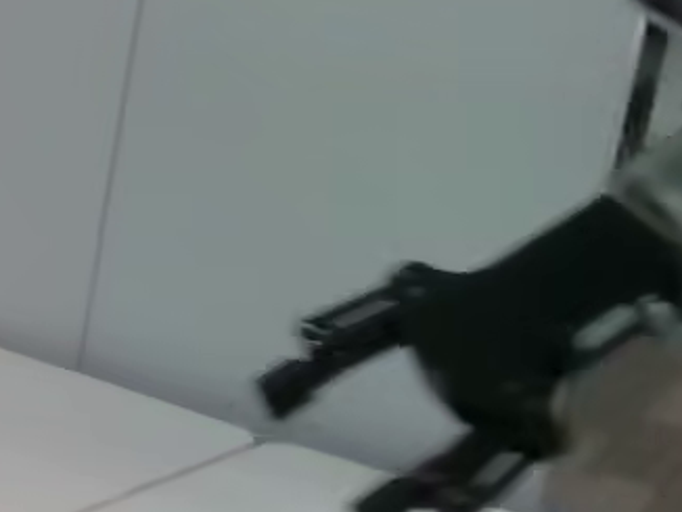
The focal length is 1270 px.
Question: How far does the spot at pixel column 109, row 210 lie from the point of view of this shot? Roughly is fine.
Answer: The spot at pixel column 109, row 210 sits about 102 cm away.

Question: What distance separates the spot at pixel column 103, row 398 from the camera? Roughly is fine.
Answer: The spot at pixel column 103, row 398 sits about 96 cm away.

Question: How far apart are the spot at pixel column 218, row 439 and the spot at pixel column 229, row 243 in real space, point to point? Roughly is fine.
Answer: approx 16 cm

